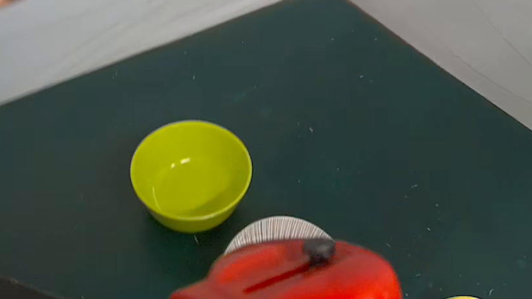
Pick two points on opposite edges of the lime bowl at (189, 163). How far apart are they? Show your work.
Actual size ≈ 10.9 cm
Edges: (148, 208), (236, 136)
Size in the image = sqrt((236 - 148)^2 + (208 - 136)^2) = 114 px
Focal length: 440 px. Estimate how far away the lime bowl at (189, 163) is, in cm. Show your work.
Depth = focal length * actual size / size in the image = 440 * 10.9 / 114 = 42.1 cm
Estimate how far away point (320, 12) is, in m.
0.73
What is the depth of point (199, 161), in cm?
46.6
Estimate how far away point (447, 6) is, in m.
0.71
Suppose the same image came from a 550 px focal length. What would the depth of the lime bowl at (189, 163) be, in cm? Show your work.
Depth = focal length * actual size / size in the image = 550 * 10.9 / 114 = 52.6 cm
